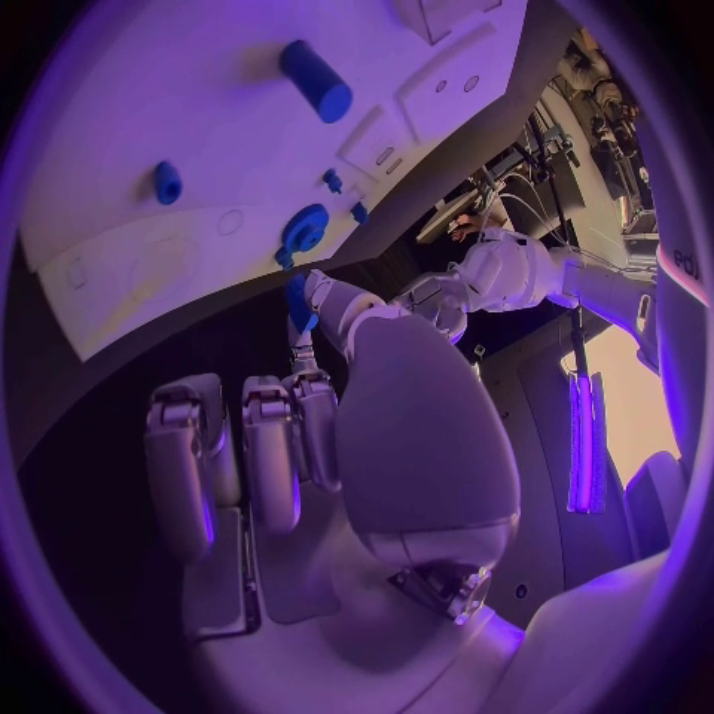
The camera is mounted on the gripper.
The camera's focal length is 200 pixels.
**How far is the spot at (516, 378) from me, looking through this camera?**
1867mm

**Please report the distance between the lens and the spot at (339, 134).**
129mm

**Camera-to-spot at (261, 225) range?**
171mm

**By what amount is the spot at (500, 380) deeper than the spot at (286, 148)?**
1950mm

